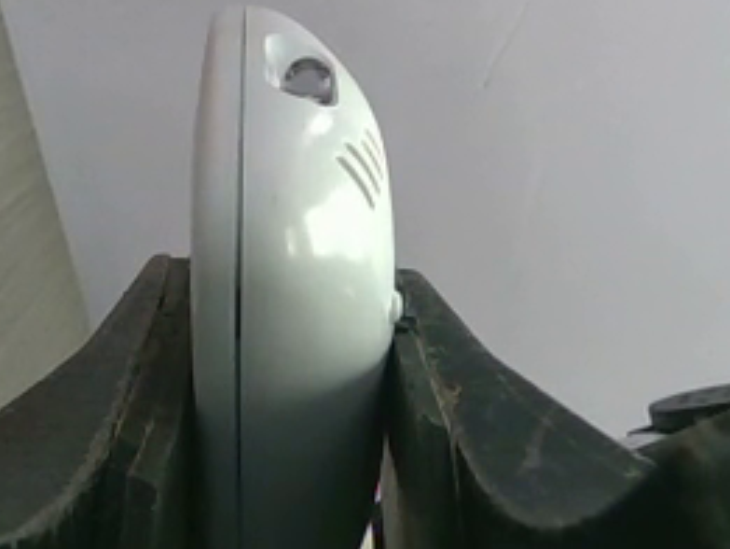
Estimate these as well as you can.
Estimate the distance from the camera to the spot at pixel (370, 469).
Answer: It's 10.7cm away.
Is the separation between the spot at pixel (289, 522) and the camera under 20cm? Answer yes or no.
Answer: Yes
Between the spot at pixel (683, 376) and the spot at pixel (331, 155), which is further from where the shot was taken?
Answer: That's the spot at pixel (683, 376).
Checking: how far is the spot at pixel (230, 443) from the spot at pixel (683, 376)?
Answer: Close to 76.0cm.
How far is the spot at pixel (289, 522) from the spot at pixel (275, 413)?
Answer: About 1.1cm.
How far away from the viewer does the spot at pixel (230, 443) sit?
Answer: Estimated at 10.0cm.
